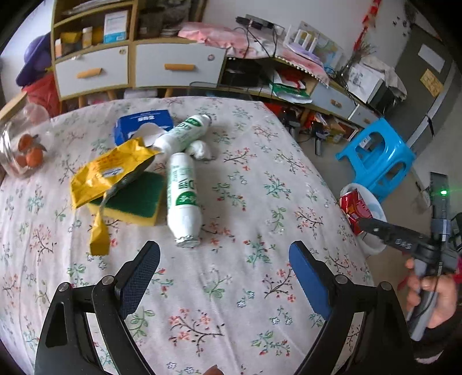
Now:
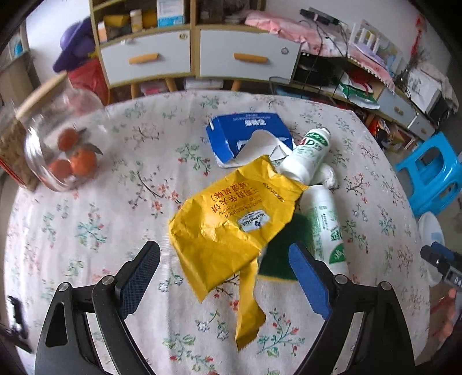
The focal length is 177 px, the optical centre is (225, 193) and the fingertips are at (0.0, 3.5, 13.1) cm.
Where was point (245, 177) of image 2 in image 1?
[119, 151]
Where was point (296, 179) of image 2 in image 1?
[161, 151]
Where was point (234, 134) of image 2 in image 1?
[128, 128]
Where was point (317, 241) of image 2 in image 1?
[169, 190]
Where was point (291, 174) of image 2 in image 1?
[158, 148]
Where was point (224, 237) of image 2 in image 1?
[95, 183]
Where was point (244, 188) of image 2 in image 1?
[115, 156]
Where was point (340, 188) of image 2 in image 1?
[216, 159]
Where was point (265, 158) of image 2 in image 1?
[137, 139]
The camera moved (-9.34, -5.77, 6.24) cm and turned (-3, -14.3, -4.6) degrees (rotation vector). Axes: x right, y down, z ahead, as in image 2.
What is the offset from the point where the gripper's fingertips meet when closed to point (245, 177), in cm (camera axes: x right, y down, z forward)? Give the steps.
Same point in image 1: (119, 151)
Lens distortion: too large to triangulate
Depth by eye ≈ 14.6 cm
Right of the camera = (x - centre x) · depth / focal length = (245 - 225) · 14.6 / 177 = 1.6 cm
Down from the camera = (y - centre y) · depth / focal length = (177 - 193) · 14.6 / 177 = -1.3 cm
Offset = (right, down, depth) - fingertips = (1.6, -1.3, 14.6) - (0.0, 3.5, 13.1) = (1.6, -4.8, 1.5) cm
Between the fingers? no
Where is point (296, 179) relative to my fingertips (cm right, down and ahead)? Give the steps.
Same point in image 1: (161, 151)
Lens distortion: too large to triangulate
Depth by eye ≈ 16.6 cm
Right of the camera ≈ 7.0 cm
Down from the camera ≈ -1.4 cm
Offset = (right, down, depth) - fingertips = (7.0, -1.4, 16.6) - (0.0, 3.5, 13.1) = (7.0, -4.9, 3.5) cm
Between the fingers? no
